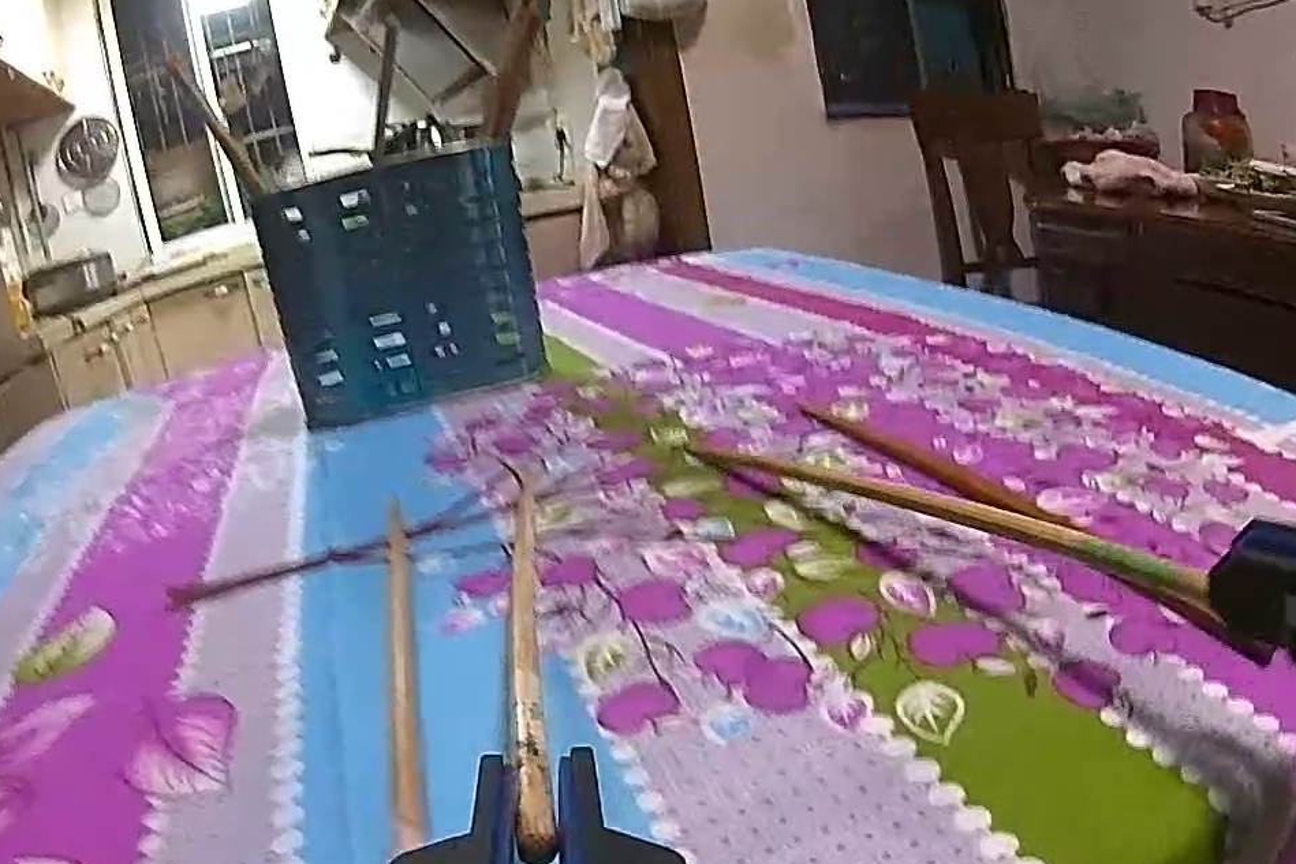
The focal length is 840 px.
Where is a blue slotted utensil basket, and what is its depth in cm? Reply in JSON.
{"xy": [398, 283], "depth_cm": 44.2}
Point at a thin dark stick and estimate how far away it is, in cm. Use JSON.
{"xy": [265, 573], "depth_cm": 30.9}
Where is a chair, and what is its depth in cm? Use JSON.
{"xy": [977, 174], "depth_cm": 172.9}
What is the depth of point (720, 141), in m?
1.555
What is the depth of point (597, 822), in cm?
10.1
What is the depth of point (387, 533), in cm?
32.3
